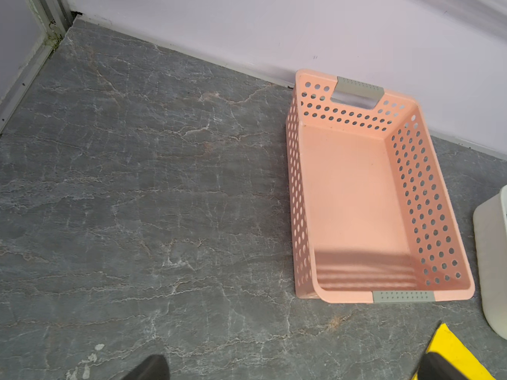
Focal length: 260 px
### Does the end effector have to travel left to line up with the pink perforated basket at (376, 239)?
no

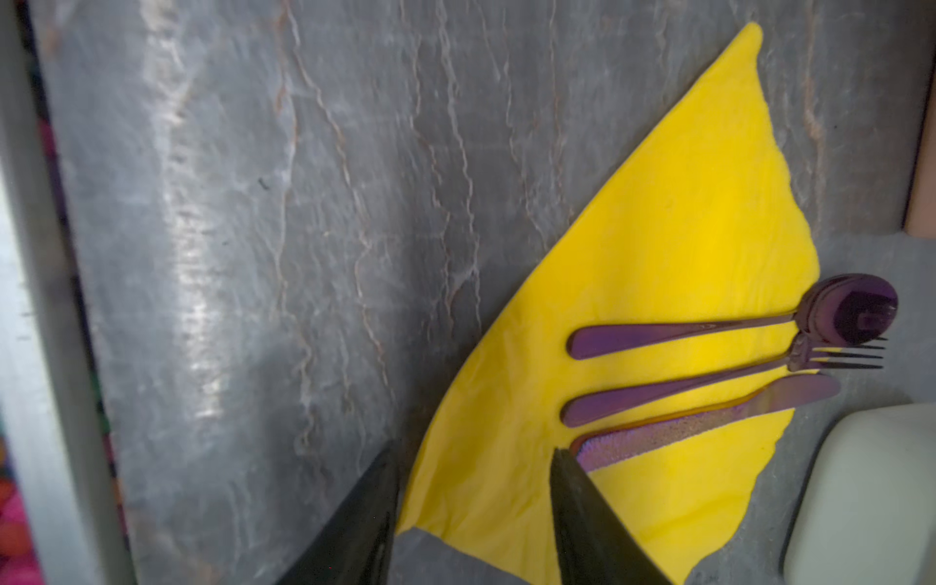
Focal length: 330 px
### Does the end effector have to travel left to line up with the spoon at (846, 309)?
no

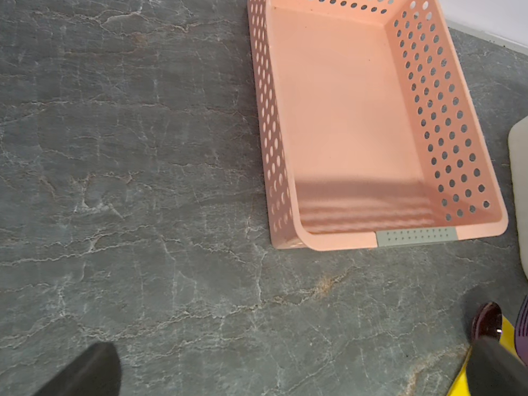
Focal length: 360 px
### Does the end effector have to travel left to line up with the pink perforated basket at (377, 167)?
no

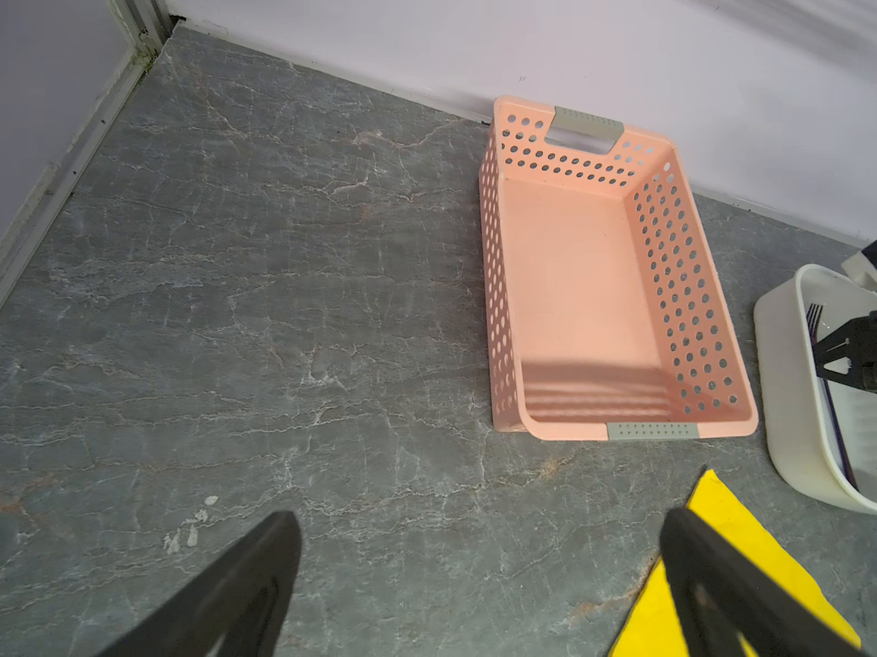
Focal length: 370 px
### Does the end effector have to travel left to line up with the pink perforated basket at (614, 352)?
no

